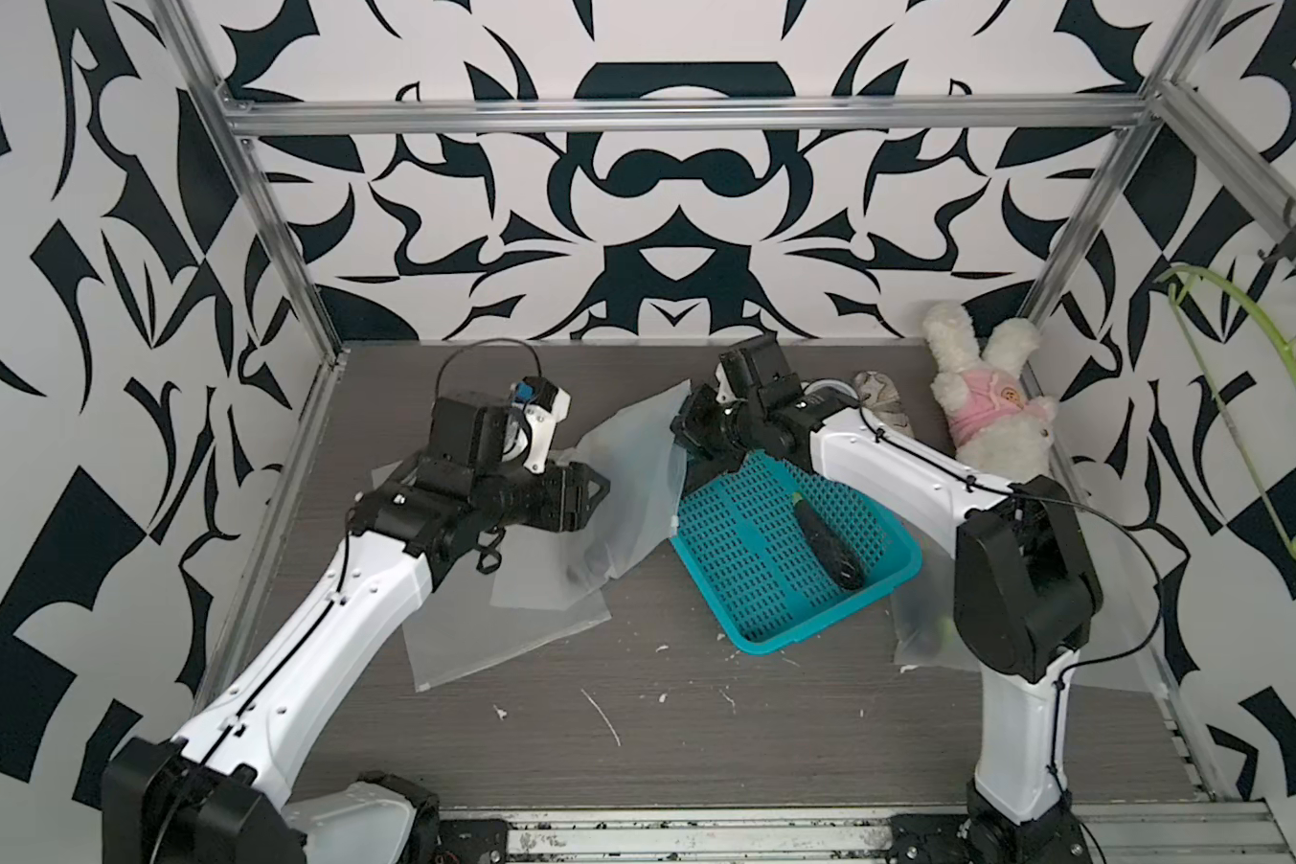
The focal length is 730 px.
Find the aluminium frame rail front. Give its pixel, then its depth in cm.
(1232, 863), 76.4 cm
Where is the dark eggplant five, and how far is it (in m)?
(840, 559), 0.931 m
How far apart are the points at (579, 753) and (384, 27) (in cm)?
88.4
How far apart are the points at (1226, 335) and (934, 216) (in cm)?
40.3
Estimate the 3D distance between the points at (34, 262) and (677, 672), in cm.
78.1
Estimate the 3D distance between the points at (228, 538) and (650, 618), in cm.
57.8
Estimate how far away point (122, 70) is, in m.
0.784
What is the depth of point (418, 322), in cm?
122.3
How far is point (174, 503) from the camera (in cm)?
87.6
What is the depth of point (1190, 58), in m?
0.873
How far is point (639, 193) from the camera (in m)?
1.059
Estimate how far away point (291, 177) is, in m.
1.021
